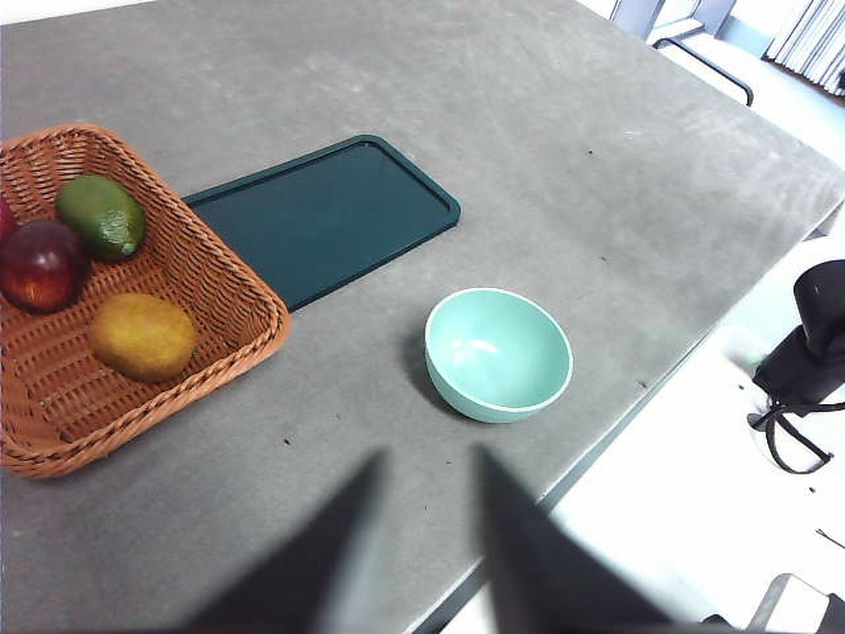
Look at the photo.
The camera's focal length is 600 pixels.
**Question:** I want to know how far the wicker basket is from the camera.
(A) 16 centimeters (B) 48 centimeters (C) 28 centimeters (D) 81 centimeters
**Answer:** B

**Question:** I want to know how far the green fruit at pixel (102, 214) is from the camera.
(A) 46 centimeters (B) 17 centimeters (C) 28 centimeters (D) 75 centimeters
**Answer:** A

**Question:** I want to know how far the dark purple-red fruit at pixel (44, 264) is from the camera.
(A) 211 centimeters (B) 72 centimeters (C) 123 centimeters (D) 42 centimeters
**Answer:** D

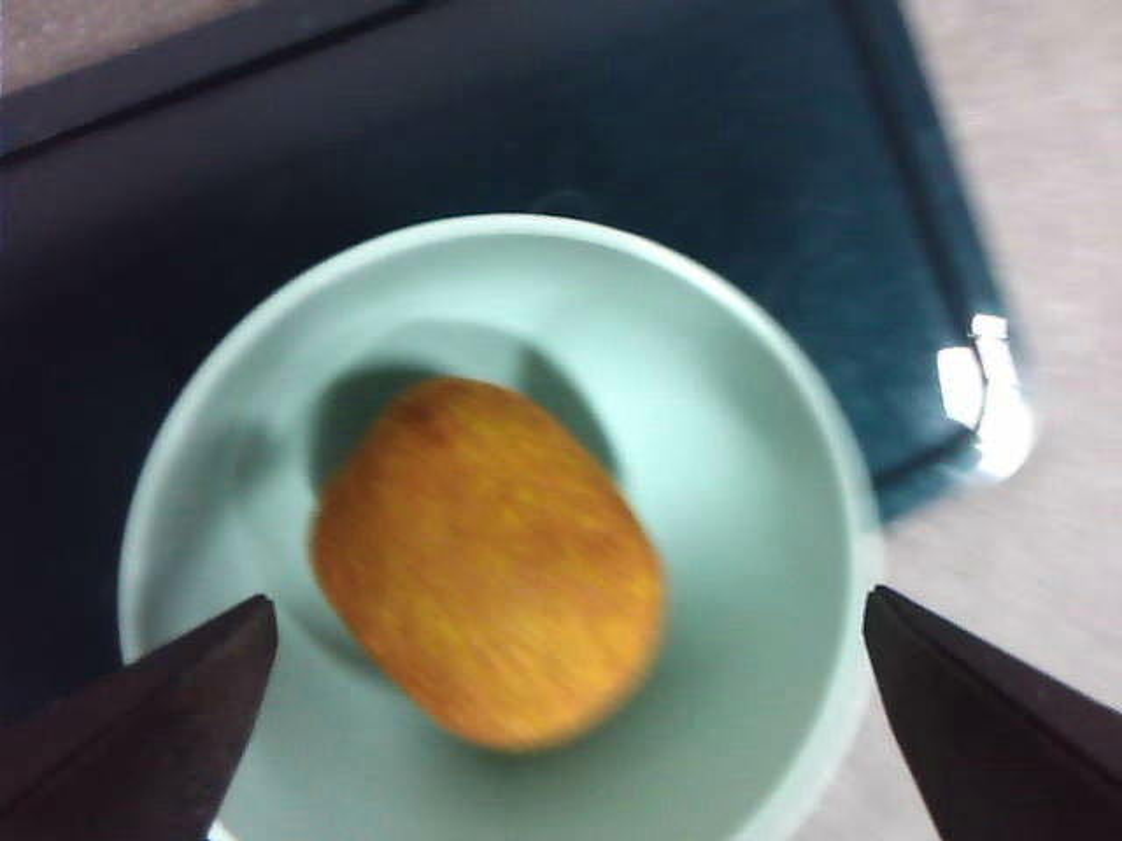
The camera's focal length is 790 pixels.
**Question:** I want to know how far the rounded orange-brown fruit is from the camera.
(A) 32 centimeters (B) 21 centimeters (C) 14 centimeters
**Answer:** C

